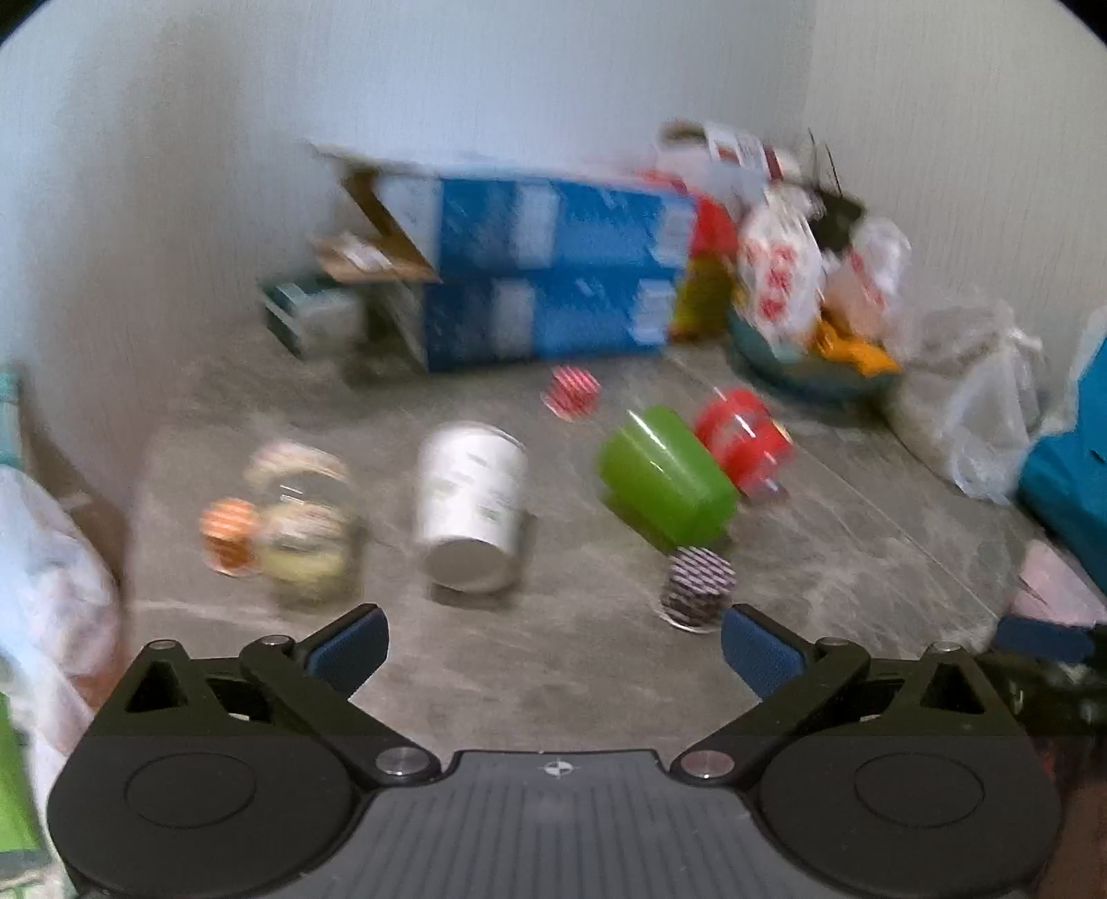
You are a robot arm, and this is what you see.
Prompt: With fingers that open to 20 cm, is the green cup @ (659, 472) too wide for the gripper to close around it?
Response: no

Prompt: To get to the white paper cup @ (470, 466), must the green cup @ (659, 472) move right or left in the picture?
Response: left

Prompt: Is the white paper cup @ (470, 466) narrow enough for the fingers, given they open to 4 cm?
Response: no

